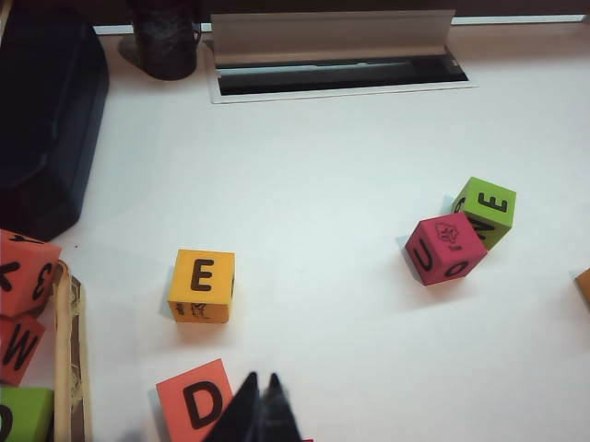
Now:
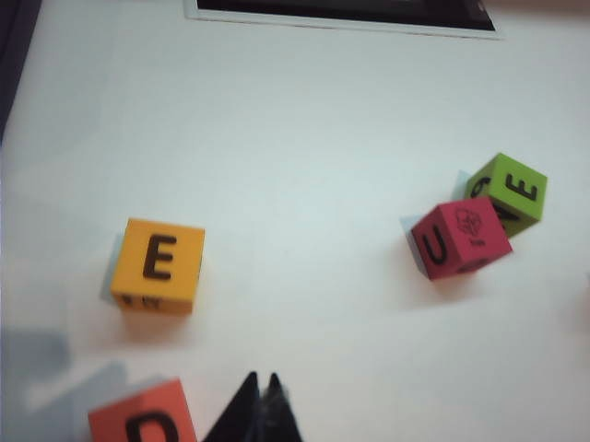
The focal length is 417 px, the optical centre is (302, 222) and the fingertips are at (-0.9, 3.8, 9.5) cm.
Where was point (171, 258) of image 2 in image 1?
[211, 274]
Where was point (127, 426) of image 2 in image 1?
[184, 392]
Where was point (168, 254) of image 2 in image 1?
[208, 272]
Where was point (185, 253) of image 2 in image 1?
[221, 270]
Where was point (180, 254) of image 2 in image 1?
[217, 271]
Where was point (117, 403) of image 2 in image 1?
[176, 376]
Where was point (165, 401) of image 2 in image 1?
[211, 374]
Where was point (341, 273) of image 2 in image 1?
[347, 284]
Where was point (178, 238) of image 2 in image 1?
[215, 260]
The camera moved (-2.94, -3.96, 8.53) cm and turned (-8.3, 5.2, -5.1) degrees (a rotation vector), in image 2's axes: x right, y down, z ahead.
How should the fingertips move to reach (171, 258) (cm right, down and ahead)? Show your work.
Same point in image 1: (211, 274)
Lens distortion: small
Corrected for the turn = (211, 274) rotated by (8.3, -5.2, 5.1) degrees = (169, 204)
Shift in y = 204 - 258 = -54 px
Pixels from centre = 204 - 222 = -18 px
Depth = (focal length · move down - pixels from centre · move ahead) / shift = (417 · (-3.96) - (-18) · 8.53) / (-54) = (-1651.32 - (-153.54)) / (-54) = -1497.78 / (-54) = 27.7 cm
Right of the camera = (x - centre x) · depth / focal length = (171 - 302) · 27.7 / 417 = -8.7 cm
Down from the camera = (y - centre y) · depth / focal length = (258 - 222) · 27.7 / 417 = 2.4 cm
From the fingertips = (right, down, depth) - fingertips = (-8.7, 2.4, 27.7) - (-0.9, 3.8, 9.5) = (-7.8, -1.4, 18.2) cm
Is that point where the fingertips would close? no
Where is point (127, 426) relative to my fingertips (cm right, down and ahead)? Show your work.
Same point in image 1: (184, 392)
Lens distortion: small
Corrected for the turn = (184, 392) rotated by (8.3, -5.2, 5.1) degrees = (136, 317)
Shift in y = 317 - 426 = -109 px
Pixels from centre = 317 - 222 = 95 px
Depth = (focal length · move down - pixels from centre · move ahead) / shift = (417 · (-3.96) - 95 · 8.53) / (-109) = (-1651.32 - 810.35) / (-109) = -2461.67 / (-109) = 22.6 cm
Right of the camera = (x - centre x) · depth / focal length = (127 - 302) · 22.6 / 417 = -9.5 cm
Down from the camera = (y - centre y) · depth / focal length = (426 - 222) · 22.6 / 417 = 11.1 cm
From the fingertips = (right, down, depth) - fingertips = (-9.5, 11.1, 22.6) - (-0.9, 3.8, 9.5) = (-8.6, 7.3, 13.1) cm
Is that point where the fingertips would close? no
